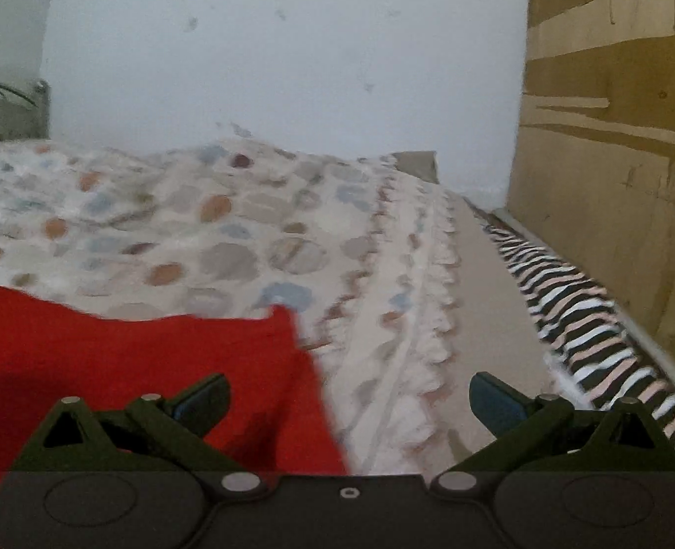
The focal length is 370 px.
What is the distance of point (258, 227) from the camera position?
523 mm

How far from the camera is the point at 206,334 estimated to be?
0.949ft

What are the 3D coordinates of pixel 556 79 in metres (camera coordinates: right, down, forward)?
(0.705, -0.647, 0.927)

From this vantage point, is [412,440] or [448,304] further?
[448,304]

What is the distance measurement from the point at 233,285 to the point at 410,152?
944 millimetres

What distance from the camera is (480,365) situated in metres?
0.306

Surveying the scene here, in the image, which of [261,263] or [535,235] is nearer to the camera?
[261,263]

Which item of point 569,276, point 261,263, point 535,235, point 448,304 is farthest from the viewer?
point 535,235

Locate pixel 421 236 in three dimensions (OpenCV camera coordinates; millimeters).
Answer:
(125, -56, 538)

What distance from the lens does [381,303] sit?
394mm

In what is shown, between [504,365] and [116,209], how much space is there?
2.069 feet

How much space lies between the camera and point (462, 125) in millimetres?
1314

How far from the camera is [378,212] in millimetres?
584

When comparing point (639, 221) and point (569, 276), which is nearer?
point (569, 276)

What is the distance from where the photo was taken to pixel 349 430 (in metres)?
0.231

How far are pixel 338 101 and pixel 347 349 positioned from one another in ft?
4.106

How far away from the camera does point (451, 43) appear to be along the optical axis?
1188 mm

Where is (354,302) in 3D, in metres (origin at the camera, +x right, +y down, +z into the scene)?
(0.018, 0.031, 0.403)

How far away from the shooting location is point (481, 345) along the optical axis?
342 mm

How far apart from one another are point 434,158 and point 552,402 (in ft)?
4.021

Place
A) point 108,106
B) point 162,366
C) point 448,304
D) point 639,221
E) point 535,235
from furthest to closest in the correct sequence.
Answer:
point 108,106 → point 535,235 → point 639,221 → point 448,304 → point 162,366

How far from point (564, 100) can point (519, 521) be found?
1233 millimetres

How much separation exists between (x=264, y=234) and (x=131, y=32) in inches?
60.52
